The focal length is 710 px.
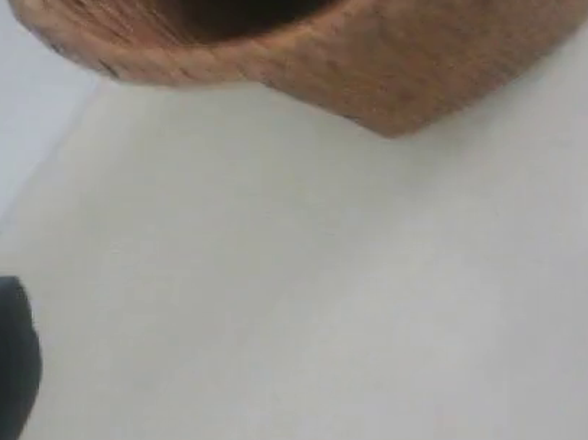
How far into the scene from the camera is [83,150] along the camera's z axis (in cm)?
58.6

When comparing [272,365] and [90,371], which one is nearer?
[272,365]

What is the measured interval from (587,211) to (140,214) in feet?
1.05

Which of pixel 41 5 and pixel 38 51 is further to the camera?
pixel 38 51

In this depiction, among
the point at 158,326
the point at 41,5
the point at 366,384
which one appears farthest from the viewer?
the point at 158,326

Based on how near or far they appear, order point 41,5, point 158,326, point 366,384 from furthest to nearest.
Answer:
1. point 158,326
2. point 366,384
3. point 41,5

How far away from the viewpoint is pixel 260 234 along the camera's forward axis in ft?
1.64

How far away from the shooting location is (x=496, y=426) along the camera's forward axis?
416mm

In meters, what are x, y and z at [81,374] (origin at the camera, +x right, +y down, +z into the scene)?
(-0.162, 0.118, 0.562)

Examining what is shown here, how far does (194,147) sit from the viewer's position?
1.750 feet

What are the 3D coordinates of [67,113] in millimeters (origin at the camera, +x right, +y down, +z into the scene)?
(-177, -84, 560)

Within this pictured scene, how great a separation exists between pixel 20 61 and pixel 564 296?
38.2 cm

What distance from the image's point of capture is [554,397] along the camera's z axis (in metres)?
0.40

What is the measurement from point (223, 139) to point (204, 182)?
0.115ft

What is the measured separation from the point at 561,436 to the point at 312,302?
16.8 cm

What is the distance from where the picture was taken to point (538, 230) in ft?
1.35

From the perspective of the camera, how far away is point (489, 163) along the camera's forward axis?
16.87 inches

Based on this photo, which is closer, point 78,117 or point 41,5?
point 41,5

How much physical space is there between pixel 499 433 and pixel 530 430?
0.02 meters

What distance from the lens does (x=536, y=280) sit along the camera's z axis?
1.346 ft

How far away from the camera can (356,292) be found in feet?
1.52

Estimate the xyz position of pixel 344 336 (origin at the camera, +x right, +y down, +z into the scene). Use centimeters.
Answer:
(3.3, 7.5, 46.4)

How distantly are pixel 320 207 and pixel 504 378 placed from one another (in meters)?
0.16
